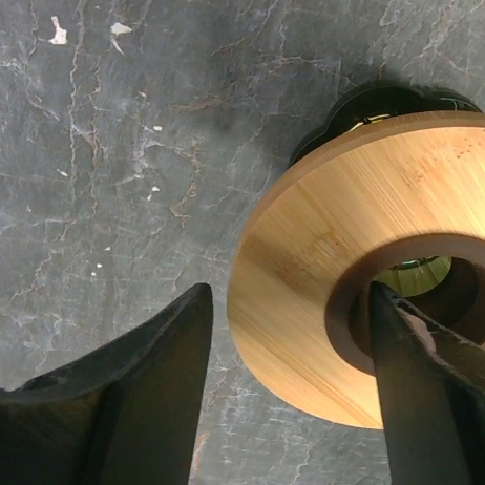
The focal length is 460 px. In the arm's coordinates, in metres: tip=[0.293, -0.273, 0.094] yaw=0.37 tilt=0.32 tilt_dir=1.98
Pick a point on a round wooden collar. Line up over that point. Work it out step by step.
Round wooden collar: at (456, 185)
Where the gripper would land: (288, 291)
Offset right in the image ≈ 0.042 m
Offset up in the image ≈ 0.046 m
Image right, in the arm's axes = (cos(yaw), sin(yaw)) = (cos(0.37), sin(0.37)) = (0.932, 0.362)
Image up, in the arm's axes = (-sin(yaw), cos(yaw)) = (-0.362, 0.932)
Move = offset right × image right + offset up × image up = 0.042 × (0.932, 0.362) + 0.046 × (-0.362, 0.932) = (0.022, 0.058) m
Goal = tip + move = (0.293, -0.273) + (0.022, 0.058) = (0.315, -0.215) m
Length of the move = √(0.022² + 0.058²) = 0.062 m
Lined up before the move (within 0.02 m)? 0.062 ≥ 0.02, so no
